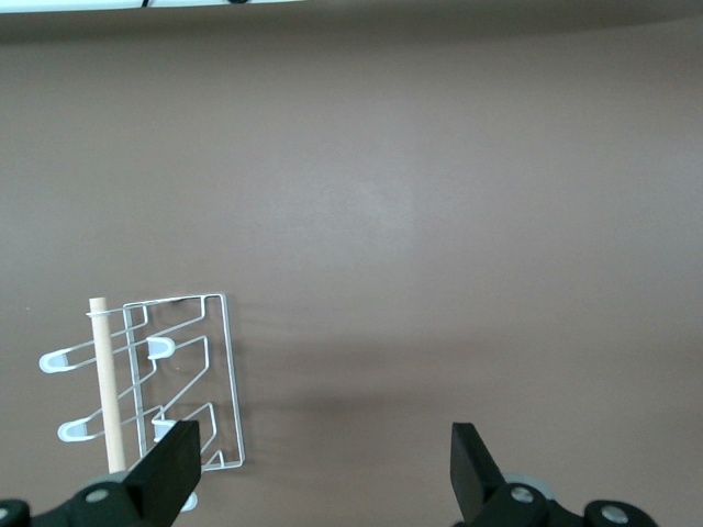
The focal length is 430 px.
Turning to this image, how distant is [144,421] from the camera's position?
1.836 feet

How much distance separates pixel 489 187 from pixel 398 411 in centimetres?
31.6

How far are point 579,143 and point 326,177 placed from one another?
332 mm

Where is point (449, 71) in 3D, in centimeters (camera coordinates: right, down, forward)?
(12.3, -25.5, 55.0)

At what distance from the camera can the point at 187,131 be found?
0.555 metres

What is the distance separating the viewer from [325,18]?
0.550 metres

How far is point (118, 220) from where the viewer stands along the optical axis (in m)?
0.559

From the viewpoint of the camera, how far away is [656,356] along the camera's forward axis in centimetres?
55.4

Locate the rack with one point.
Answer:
[180,378]

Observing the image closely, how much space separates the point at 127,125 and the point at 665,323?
0.752m

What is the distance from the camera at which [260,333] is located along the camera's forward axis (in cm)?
55.9

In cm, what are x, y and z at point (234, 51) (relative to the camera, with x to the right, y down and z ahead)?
(-15.7, -28.4, 55.2)

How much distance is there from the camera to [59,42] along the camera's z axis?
55.6cm

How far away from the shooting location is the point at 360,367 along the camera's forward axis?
55.8cm

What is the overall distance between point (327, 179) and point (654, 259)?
0.439 m
